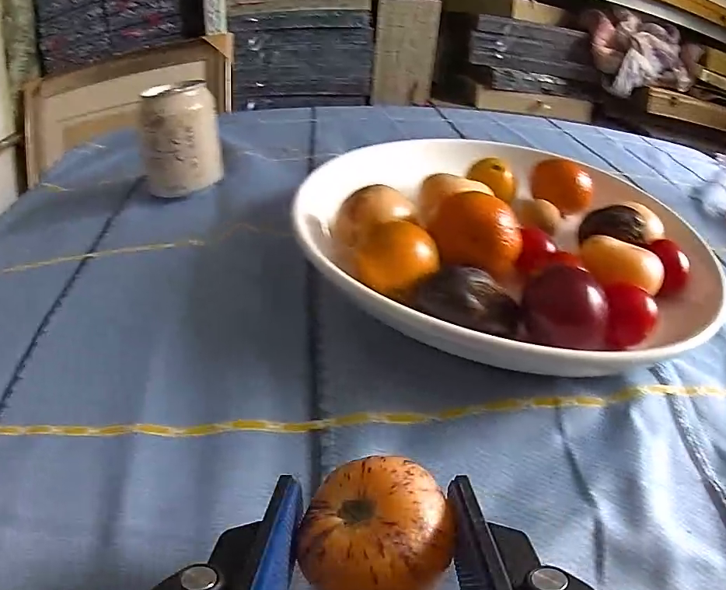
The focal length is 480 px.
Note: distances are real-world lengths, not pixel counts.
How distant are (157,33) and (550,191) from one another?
1339 mm

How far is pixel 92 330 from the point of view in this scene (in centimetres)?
23.1

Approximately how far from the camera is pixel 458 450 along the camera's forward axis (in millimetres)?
171

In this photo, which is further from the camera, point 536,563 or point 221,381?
point 221,381

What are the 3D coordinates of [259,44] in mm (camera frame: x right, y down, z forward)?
(-286, -705, 1182)

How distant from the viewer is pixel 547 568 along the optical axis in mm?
72

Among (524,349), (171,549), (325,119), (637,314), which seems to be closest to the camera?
(171,549)

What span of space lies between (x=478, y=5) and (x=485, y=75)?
0.225m

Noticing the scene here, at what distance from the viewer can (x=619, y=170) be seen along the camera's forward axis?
0.472 m

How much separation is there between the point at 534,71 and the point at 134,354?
4.367ft

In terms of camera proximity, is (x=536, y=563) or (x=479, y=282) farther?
(x=479, y=282)

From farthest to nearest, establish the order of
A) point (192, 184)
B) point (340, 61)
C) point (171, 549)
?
1. point (340, 61)
2. point (192, 184)
3. point (171, 549)

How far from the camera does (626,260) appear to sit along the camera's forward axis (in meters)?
0.216

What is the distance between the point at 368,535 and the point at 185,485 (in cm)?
9.3

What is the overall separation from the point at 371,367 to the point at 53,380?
16.0 centimetres

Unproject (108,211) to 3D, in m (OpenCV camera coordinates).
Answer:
(-0.213, -0.077, 0.360)

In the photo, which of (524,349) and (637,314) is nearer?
(524,349)

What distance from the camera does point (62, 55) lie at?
1161mm

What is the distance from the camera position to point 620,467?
0.522ft

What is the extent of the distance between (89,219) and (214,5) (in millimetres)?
1076

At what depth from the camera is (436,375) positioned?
0.203 m

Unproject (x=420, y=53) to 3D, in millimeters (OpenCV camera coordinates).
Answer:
(156, -689, 1223)

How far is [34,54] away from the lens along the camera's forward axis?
44.49 inches
